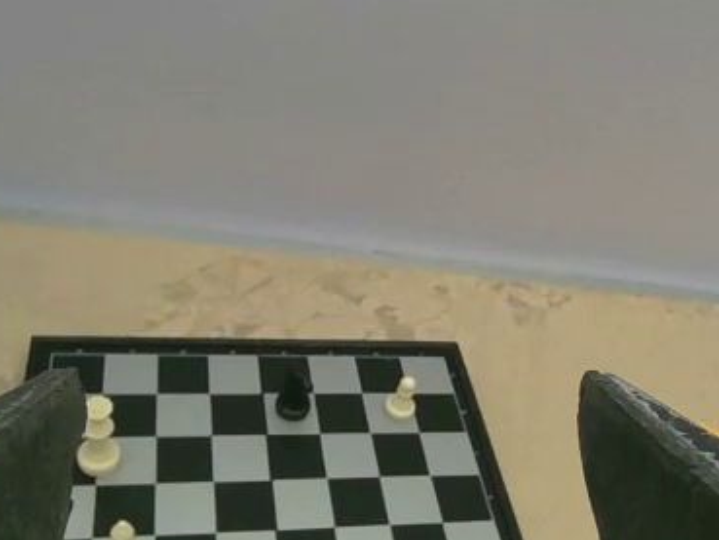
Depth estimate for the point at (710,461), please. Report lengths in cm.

9.9

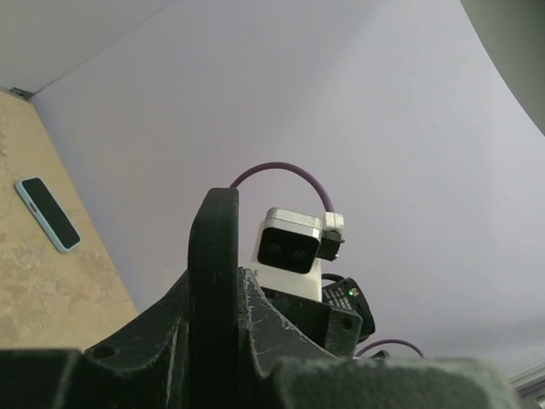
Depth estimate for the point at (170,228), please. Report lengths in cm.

84.2

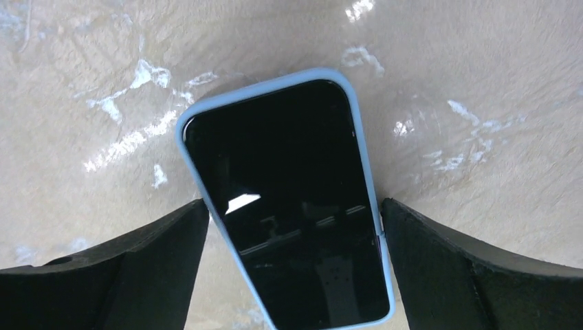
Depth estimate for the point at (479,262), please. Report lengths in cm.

7.2

